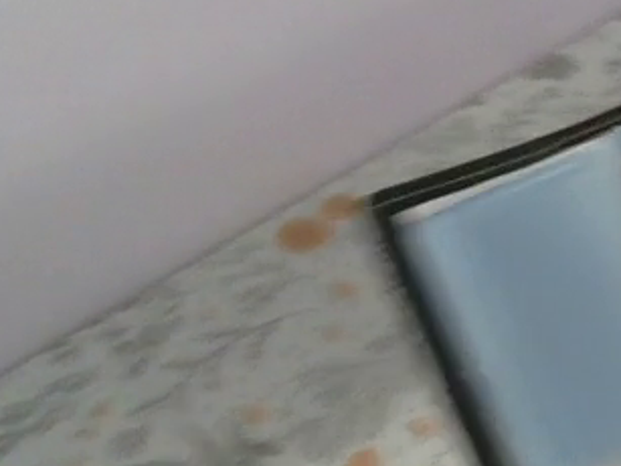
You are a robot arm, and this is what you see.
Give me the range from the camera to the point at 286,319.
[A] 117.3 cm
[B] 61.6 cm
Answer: [B] 61.6 cm
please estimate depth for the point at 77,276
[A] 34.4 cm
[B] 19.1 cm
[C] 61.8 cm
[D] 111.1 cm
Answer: [C] 61.8 cm
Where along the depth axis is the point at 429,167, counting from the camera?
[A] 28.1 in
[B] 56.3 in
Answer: [A] 28.1 in
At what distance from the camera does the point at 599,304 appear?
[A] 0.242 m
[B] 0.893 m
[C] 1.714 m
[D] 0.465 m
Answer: [A] 0.242 m
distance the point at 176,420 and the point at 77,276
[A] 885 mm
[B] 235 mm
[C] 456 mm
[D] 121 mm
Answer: [D] 121 mm
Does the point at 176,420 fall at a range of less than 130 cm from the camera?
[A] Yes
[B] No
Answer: [A] Yes
